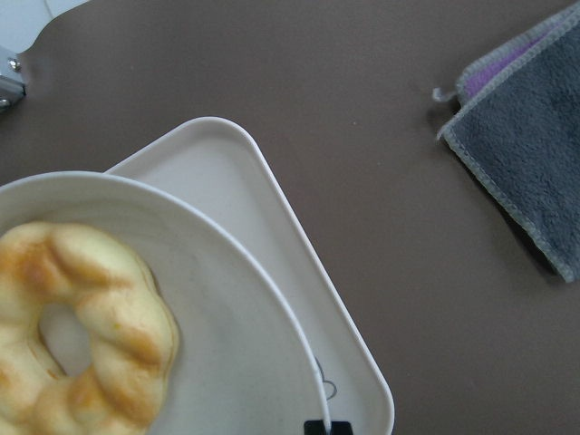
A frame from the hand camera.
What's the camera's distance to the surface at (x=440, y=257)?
About 24.3cm.
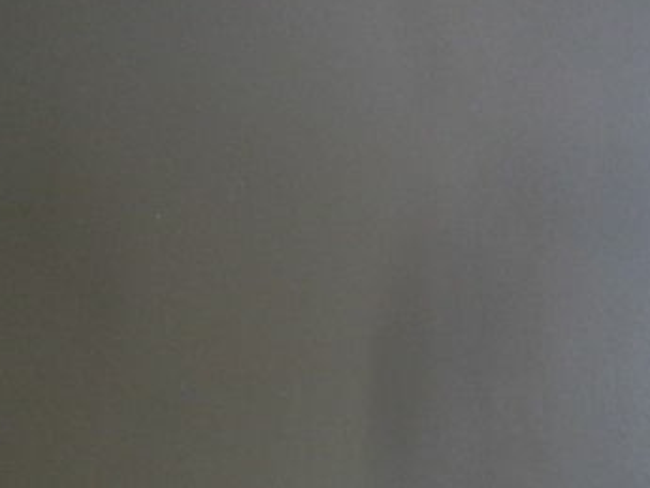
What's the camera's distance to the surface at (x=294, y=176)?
About 33.5cm.
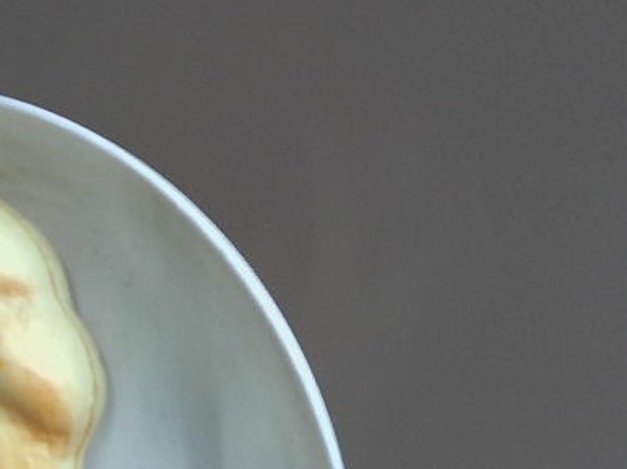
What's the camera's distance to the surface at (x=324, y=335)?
About 28.2cm.
